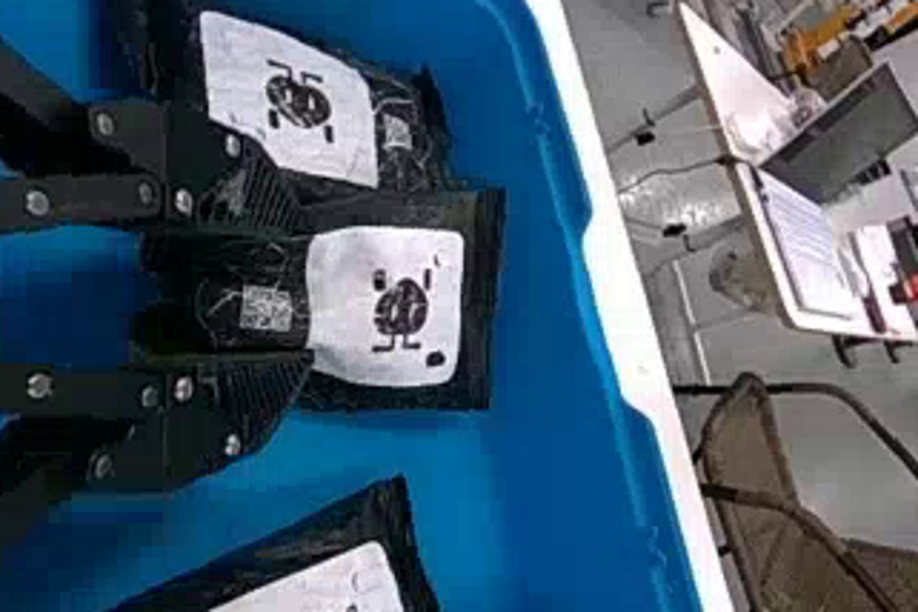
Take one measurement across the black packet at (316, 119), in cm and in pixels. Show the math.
Real size ≈ 12.8 cm
Edges: (119, 51), (446, 164)
Apparent size = √((446 - 119)² + (164 - 51)²) = 346 px
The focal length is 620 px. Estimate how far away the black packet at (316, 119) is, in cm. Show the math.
Depth = focal length · real size / apparent size = 620 · 12.8 / 346 = 22.9 cm
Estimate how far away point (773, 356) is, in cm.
297.0
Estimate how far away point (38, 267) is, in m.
0.177
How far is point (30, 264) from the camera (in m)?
0.176
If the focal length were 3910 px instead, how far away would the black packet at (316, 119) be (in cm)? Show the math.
Depth = focal length · real size / apparent size = 3910 · 12.8 / 346 = 144.6 cm
